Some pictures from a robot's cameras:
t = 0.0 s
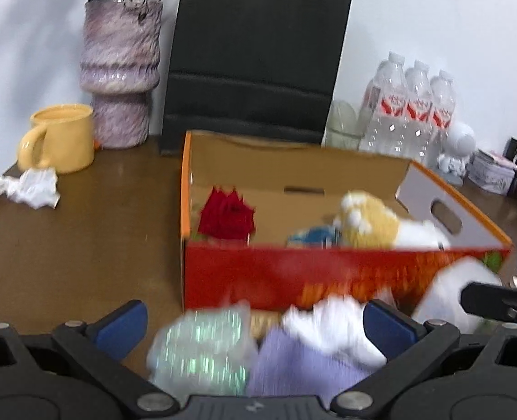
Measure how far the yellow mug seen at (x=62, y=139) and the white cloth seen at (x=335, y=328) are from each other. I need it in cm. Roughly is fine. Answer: 40 centimeters
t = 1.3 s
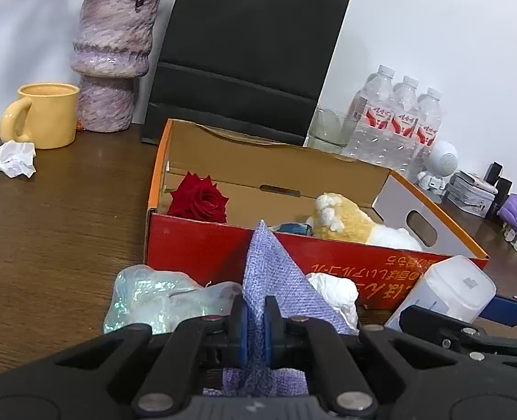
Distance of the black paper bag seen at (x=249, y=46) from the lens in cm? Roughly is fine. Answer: 47 centimeters
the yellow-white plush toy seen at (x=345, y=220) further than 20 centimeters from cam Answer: yes
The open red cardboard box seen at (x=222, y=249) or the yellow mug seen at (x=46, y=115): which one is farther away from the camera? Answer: the yellow mug
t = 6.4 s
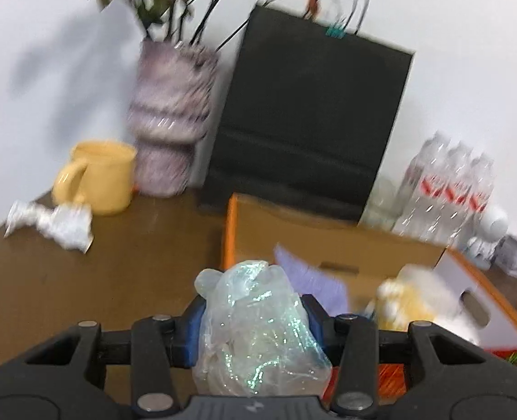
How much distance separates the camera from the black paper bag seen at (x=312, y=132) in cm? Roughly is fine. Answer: 50 centimeters
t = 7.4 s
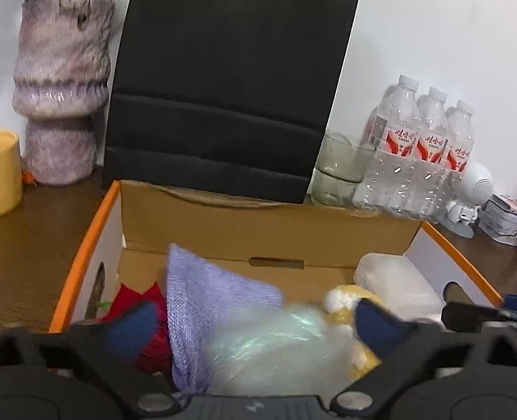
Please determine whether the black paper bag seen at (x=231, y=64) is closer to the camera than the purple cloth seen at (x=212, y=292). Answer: no
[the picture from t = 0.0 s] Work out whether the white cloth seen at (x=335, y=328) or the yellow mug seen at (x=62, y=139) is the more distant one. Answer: the yellow mug
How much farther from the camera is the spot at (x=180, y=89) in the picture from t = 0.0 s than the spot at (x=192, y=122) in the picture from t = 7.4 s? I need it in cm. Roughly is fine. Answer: 10 centimeters
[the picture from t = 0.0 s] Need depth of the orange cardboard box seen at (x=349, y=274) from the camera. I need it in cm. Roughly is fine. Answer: 25 centimeters
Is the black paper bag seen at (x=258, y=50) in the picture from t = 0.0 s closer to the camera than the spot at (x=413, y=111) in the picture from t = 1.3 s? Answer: yes
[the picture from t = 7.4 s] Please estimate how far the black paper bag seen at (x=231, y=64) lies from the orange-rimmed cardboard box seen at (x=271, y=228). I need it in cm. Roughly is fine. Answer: 19 centimeters
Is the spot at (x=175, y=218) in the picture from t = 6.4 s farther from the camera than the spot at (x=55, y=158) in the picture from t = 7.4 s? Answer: yes
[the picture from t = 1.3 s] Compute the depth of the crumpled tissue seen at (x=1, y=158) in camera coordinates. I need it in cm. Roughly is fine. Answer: 32 centimeters
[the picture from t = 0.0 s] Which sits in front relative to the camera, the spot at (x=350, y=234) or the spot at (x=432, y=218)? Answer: the spot at (x=350, y=234)
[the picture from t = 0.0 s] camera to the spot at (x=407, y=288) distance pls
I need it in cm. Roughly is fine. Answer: 28 centimeters
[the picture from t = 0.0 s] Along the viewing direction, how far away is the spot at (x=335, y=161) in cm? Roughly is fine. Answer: 46 centimeters
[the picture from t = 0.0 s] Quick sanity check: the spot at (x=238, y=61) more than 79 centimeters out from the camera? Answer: no
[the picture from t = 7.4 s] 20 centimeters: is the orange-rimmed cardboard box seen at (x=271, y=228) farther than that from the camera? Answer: yes
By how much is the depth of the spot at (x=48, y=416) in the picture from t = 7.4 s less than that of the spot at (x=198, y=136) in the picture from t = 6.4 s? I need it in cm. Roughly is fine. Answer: 47 centimeters
